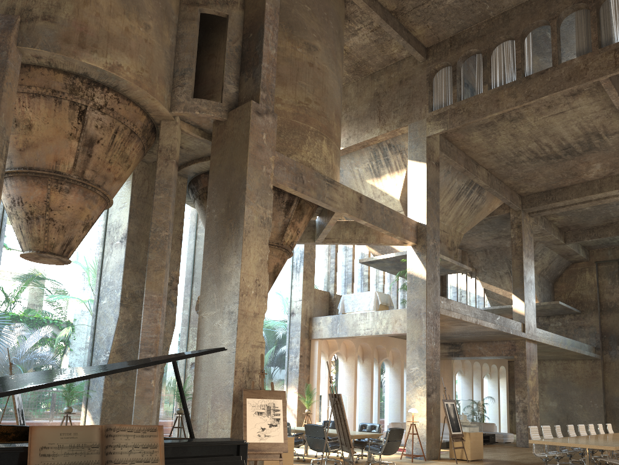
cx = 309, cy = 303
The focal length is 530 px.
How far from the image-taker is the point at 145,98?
356 inches

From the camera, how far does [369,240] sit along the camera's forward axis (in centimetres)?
1467

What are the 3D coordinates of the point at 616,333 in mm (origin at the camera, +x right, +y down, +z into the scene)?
(15008, 1407, 25938)

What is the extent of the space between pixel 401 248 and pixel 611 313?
1458 centimetres

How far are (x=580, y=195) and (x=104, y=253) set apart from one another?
16.1m

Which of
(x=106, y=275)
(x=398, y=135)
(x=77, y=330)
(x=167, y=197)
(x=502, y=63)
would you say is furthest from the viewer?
(x=77, y=330)

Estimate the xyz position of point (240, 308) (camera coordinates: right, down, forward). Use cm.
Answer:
(-112, 7, 860)

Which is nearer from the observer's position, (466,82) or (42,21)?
(42,21)

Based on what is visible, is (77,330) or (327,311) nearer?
(327,311)

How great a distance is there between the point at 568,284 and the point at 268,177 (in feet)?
75.6

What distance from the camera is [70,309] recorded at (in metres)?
45.3

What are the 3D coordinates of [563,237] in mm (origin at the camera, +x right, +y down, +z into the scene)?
(11580, -3039, 24201)

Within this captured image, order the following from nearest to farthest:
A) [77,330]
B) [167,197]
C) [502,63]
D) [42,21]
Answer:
[42,21]
[167,197]
[502,63]
[77,330]

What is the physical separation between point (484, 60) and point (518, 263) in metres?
8.41

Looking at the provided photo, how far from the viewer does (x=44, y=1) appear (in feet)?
26.2

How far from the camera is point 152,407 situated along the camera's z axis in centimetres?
885

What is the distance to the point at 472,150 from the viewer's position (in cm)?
1686

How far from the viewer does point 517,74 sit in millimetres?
13354

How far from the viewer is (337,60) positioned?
510 inches

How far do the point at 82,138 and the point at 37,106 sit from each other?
77 cm

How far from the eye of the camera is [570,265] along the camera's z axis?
1086 inches

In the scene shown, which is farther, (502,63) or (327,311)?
(327,311)

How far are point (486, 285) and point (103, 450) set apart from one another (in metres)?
27.3
